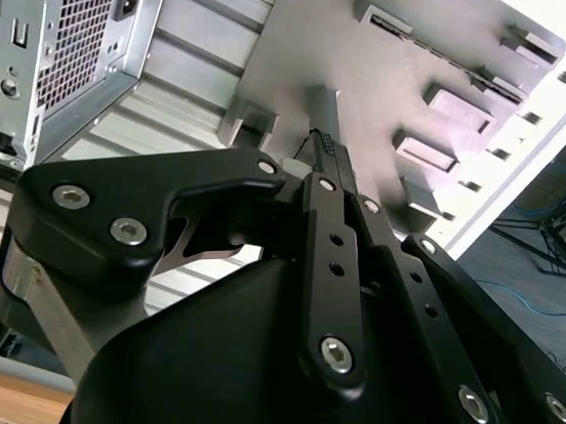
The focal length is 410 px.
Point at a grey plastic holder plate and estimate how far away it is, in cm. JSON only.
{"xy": [325, 37], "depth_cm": 31.5}
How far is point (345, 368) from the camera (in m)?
0.06
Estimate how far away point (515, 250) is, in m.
1.52
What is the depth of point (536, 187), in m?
1.31
